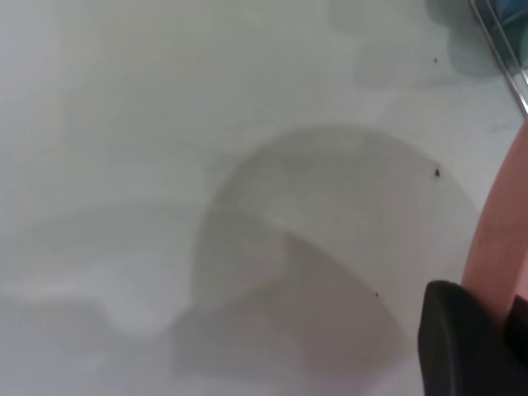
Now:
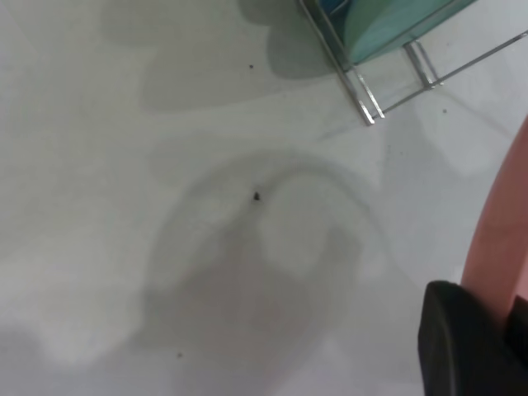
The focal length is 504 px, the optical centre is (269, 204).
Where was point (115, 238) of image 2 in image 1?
[330, 191]
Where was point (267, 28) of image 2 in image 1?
[448, 29]
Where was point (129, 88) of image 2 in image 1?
[344, 69]
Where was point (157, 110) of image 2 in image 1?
[363, 90]
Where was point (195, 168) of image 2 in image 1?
[389, 142]
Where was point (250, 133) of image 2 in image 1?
[432, 118]
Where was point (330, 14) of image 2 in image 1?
[503, 22]
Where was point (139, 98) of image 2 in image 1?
[350, 78]
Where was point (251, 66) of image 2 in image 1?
[435, 60]
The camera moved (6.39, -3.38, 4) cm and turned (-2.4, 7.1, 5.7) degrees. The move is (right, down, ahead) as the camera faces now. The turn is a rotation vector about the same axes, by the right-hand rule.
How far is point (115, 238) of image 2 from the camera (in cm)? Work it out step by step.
Match in image 1: (330, 191)
Lens distortion: small
With the camera's turn undone = (330, 191) rotated by (2.4, -7.1, -5.7) degrees = (265, 167)
Shift in x = 265 - 115 = 150 px
Pixels from centre = 265 - 269 = -4 px
Depth = (focal length * move right - pixels from centre * move ahead) / shift = (504 * 6.39 - (-4) * 4) / 150 = (3220.56 - (-16)) / 150 = 3236.56 / 150 = 21.6 cm
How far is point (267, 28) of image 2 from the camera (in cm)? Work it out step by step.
Match in image 1: (448, 29)
Lens distortion: small
With the camera's turn undone = (448, 29) rotated by (2.4, -7.1, -5.7) degrees = (364, -2)
Shift in x = 364 - 267 = 97 px
Pixels from centre = 364 - 269 = 95 px
Depth = (focal length * move right - pixels from centre * move ahead) / shift = (504 * 6.39 - 95 * 4) / 97 = (3220.56 - 380) / 97 = 2840.56 / 97 = 29.3 cm
